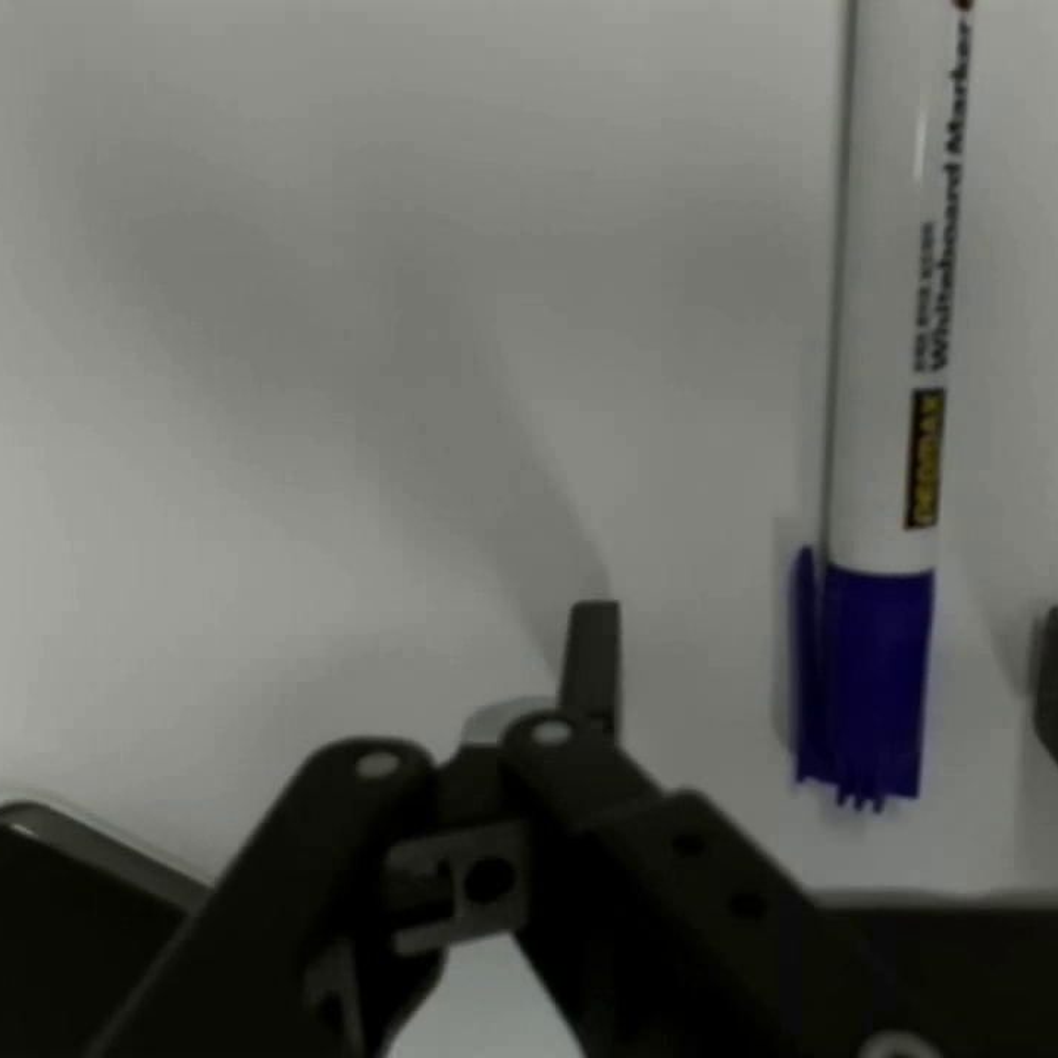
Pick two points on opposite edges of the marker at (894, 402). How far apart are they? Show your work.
Real span ~ 1.6 cm
Opposite edges: (831, 397), (945, 406)
Span in pixels = sqrt((945 - 831)**2 + (406 - 397)**2) = 114 px
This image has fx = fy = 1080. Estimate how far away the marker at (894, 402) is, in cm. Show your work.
Depth = focal length * real span / span in pixels = 1080 * 1.6 / 114 = 15.2 cm
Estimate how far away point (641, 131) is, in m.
0.152
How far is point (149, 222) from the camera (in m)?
0.154
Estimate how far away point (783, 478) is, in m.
0.164
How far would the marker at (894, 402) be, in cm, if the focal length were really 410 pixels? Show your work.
Depth = focal length * real span / span in pixels = 410 * 1.6 / 114 = 5.8 cm
